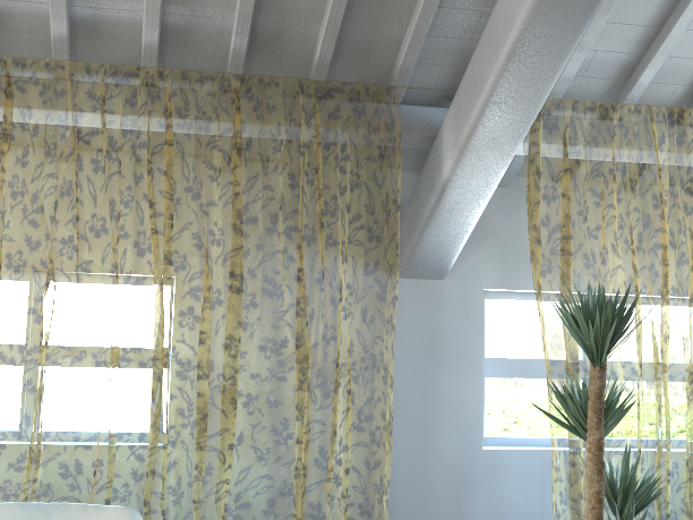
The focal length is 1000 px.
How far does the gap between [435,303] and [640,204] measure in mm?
5601

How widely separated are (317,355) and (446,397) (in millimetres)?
4369

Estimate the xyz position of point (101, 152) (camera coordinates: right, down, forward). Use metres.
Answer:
(-2.64, -1.16, 10.72)

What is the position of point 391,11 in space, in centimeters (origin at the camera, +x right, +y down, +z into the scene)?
(22, -120, 479)

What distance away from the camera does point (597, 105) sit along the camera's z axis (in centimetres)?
1136

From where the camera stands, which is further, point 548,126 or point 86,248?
point 548,126

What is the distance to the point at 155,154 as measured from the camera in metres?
10.8

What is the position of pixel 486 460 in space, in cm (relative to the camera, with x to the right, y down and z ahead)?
(81, 116, 593)

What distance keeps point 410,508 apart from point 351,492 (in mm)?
4340

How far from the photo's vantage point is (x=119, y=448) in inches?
393

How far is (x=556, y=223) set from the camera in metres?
11.4

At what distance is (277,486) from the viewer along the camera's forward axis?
10.3 metres

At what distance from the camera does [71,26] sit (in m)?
4.73

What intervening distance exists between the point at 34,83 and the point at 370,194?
3.81 m

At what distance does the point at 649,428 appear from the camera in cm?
1147

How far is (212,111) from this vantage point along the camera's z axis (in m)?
10.6

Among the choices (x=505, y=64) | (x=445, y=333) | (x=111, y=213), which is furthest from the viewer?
(x=111, y=213)

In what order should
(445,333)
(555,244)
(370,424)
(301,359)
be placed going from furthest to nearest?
1. (301,359)
2. (555,244)
3. (370,424)
4. (445,333)

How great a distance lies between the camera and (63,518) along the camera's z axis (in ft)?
9.45

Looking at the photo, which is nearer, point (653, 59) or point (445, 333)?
point (653, 59)

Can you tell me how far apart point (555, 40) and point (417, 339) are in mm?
2238

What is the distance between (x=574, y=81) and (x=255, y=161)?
19.9 feet

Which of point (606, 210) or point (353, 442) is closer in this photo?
point (353, 442)
